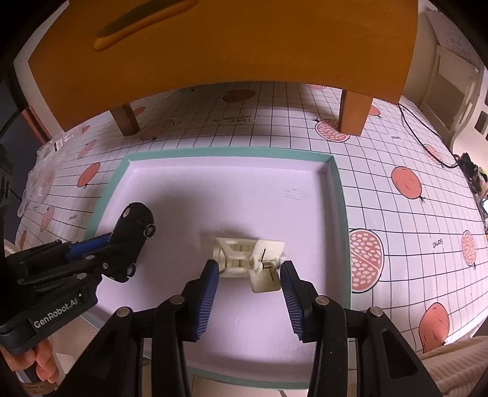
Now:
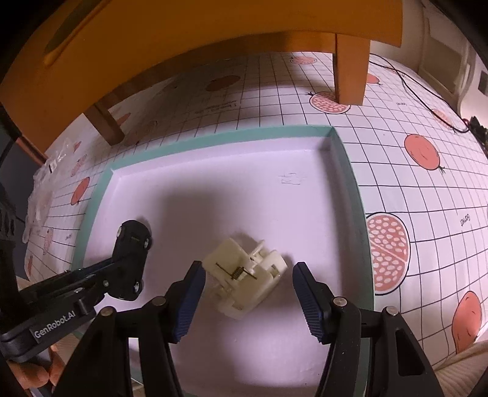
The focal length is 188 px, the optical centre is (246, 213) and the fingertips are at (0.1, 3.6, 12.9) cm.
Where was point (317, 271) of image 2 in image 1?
[304, 270]
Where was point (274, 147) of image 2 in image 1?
[281, 165]
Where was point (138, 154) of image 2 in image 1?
[154, 150]
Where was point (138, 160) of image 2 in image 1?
[155, 157]
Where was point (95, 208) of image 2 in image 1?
[109, 194]
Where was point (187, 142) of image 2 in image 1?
[203, 149]
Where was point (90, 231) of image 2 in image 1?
[102, 215]
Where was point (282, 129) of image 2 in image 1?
[290, 151]
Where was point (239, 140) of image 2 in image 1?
[251, 155]
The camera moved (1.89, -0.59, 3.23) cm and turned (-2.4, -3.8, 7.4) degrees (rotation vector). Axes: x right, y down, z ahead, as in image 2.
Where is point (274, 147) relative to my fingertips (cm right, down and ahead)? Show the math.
Match in image 1: (281, 165)
Lens distortion: small
Without the rotation = (281, 165) rotated by (2.4, 3.8, -7.4) degrees = (287, 151)
Shift in x = 287 − 274 = 13 px
Pixels from centre = 287 − 246 = 41 px
Depth = (focal length × move right − pixels from centre × move ahead) ÷ shift = (188 × 1.89 − 41 × 3.23) ÷ 13 = (355.32 − 132.43) ÷ 13 = 222.89 ÷ 13 = 17.1 cm
Right of the camera ≈ 2.6 cm
Down from the camera ≈ -6.4 cm
Offset = (right, down, depth) − fingertips = (2.6, -6.4, 17.1) − (0.1, 3.6, 12.9) = (2.5, -10.0, 4.2) cm
Would closing now pinch that exact spot? no
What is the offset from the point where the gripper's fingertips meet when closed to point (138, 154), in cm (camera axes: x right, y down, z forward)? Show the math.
Match in image 1: (154, 150)
Lens distortion: too large to triangulate
Depth by eye ≈ 19.9 cm
Right of the camera ≈ -13.6 cm
Down from the camera ≈ -7.4 cm
Offset = (right, down, depth) − fingertips = (-13.6, -7.4, 19.9) − (0.1, 3.6, 12.9) = (-13.7, -11.0, 7.0) cm
Would closing now pinch that exact spot? no
